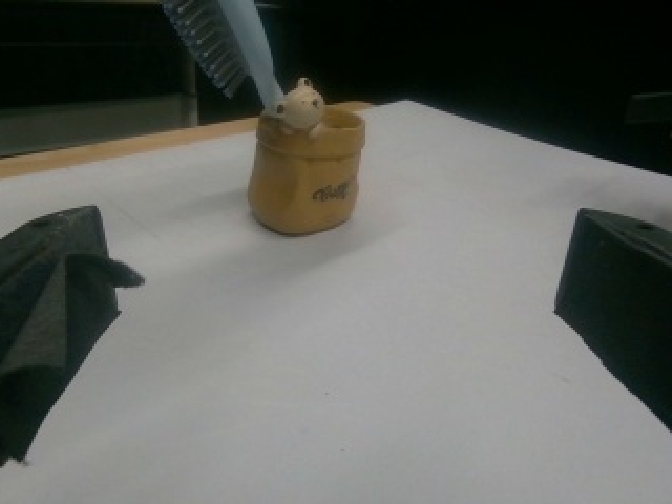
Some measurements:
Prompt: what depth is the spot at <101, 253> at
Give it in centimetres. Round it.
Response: ~8 cm.

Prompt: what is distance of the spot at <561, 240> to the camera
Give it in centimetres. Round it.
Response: ~38 cm.

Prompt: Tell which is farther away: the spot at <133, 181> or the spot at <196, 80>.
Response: The spot at <196, 80>.

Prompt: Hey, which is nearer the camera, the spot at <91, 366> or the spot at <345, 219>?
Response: The spot at <91, 366>.

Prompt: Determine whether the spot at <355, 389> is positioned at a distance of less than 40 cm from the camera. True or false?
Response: True.

